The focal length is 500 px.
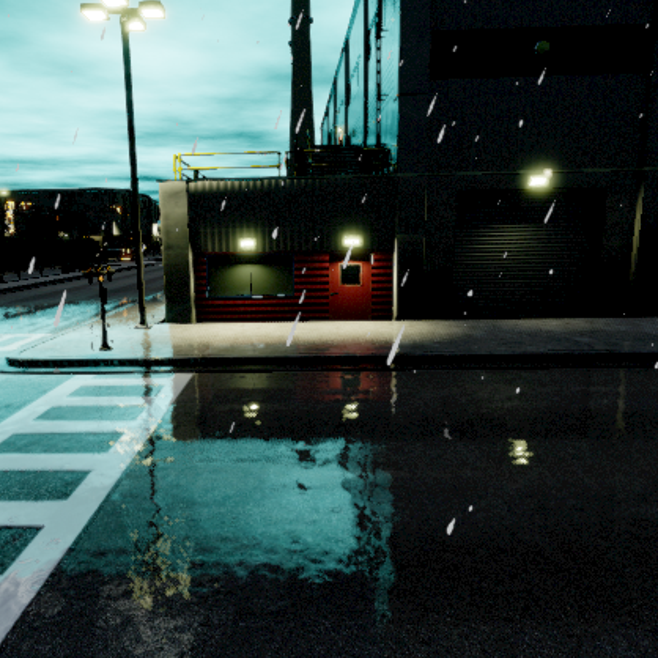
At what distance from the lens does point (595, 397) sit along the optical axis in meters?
10.4

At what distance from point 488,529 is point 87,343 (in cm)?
1206

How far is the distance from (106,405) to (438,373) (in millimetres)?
7317

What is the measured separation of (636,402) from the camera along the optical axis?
400 inches

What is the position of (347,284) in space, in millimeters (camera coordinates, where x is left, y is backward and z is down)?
(-545, -17857, -1594)

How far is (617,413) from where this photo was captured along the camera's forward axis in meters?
9.52

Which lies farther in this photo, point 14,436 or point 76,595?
point 14,436

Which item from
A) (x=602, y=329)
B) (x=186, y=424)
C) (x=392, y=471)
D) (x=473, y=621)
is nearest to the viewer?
(x=473, y=621)

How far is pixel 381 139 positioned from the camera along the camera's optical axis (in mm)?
20757

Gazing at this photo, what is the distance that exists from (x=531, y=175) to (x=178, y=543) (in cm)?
1661

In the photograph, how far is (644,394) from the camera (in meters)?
10.7

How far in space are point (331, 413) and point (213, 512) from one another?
12.3 feet

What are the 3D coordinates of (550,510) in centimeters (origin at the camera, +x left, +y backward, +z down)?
(-249, -614, 208)

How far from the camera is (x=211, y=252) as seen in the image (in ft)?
56.3

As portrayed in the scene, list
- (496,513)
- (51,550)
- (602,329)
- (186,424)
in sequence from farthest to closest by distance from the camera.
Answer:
(602,329) → (186,424) → (496,513) → (51,550)

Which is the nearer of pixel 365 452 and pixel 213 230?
pixel 365 452

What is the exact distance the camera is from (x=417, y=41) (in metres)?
16.3

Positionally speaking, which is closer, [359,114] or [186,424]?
[186,424]

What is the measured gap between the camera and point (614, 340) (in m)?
14.5

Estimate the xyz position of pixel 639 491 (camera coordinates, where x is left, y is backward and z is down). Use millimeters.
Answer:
(-3747, -6667, 1984)

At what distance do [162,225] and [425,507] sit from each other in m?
13.8

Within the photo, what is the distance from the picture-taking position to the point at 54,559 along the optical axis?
4.83 meters

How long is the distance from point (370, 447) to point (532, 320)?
12.1m
